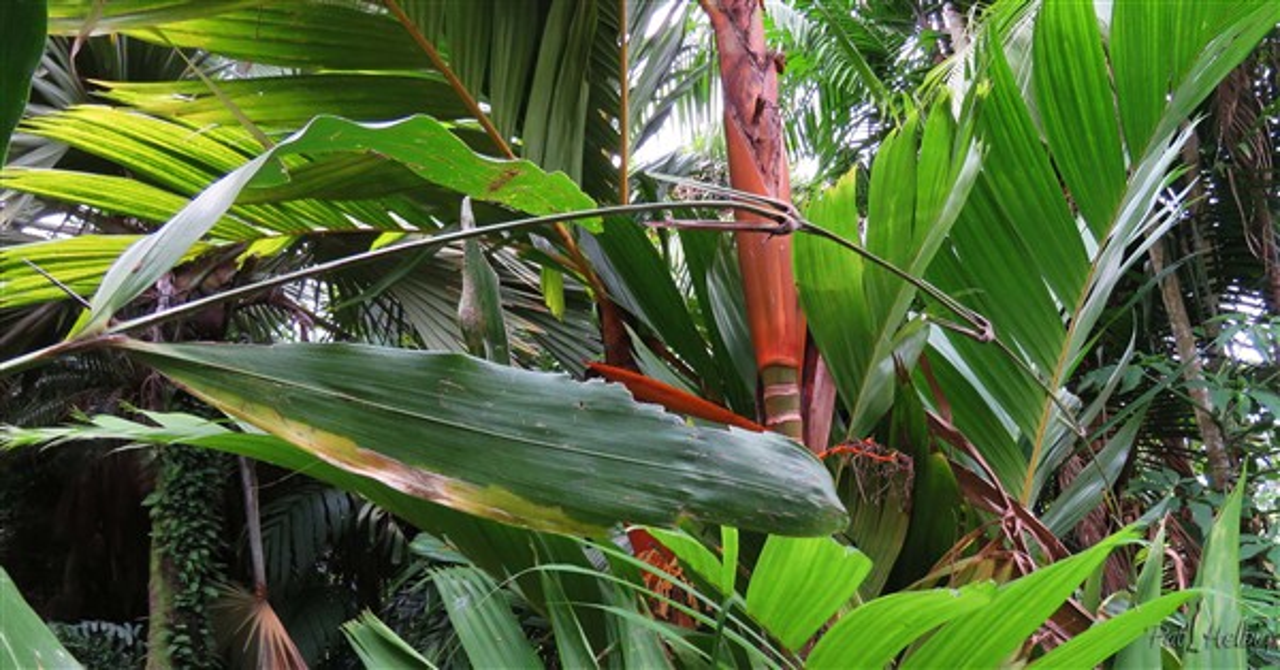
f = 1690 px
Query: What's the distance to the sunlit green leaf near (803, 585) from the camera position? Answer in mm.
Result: 1387 mm.
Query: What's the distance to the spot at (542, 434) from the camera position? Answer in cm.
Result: 113.2 cm.
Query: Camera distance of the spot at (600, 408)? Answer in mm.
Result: 1144 mm.
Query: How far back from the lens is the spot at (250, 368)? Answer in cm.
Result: 112.9 cm.
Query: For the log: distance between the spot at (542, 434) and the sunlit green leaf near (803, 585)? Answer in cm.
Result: 35.3 cm.
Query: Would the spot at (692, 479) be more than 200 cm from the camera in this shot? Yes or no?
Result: No.
